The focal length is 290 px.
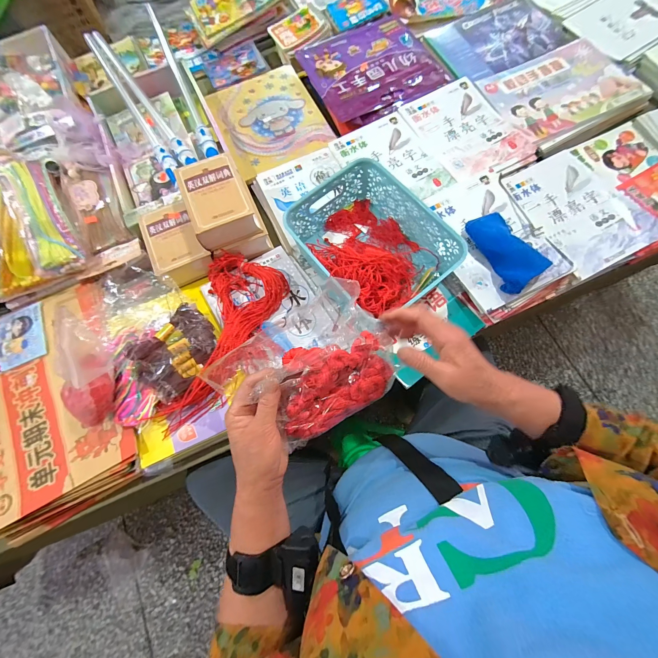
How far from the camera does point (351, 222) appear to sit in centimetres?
59.3

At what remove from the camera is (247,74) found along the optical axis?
29.71 inches

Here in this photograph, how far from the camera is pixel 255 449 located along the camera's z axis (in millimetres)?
298

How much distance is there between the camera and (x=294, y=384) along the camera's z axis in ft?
1.088

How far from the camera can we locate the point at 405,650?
178mm

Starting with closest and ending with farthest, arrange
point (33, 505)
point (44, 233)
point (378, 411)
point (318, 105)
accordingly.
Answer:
point (33, 505), point (44, 233), point (318, 105), point (378, 411)

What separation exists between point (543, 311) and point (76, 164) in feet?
4.783

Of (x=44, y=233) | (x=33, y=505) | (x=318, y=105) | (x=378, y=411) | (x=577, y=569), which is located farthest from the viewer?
(x=378, y=411)

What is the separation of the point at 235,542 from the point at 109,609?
106.5cm

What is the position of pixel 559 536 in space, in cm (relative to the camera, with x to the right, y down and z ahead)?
(16.7, 15.0, 21.1)

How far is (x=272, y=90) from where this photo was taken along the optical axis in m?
0.738

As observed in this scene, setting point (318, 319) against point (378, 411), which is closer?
point (318, 319)

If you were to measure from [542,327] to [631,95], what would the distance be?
693 mm

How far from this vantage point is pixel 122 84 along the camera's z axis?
0.683 m

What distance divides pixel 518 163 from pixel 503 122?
0.110 meters

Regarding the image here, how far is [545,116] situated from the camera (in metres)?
0.635

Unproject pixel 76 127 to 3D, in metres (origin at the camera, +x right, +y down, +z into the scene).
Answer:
(-0.580, -0.463, 0.667)

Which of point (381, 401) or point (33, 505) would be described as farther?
point (381, 401)

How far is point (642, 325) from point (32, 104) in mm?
2020

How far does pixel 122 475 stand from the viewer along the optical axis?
1.587ft

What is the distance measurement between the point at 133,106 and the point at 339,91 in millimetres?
484

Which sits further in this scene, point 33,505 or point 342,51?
point 342,51

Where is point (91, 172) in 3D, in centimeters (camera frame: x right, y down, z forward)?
(-53.8, -35.5, 65.8)
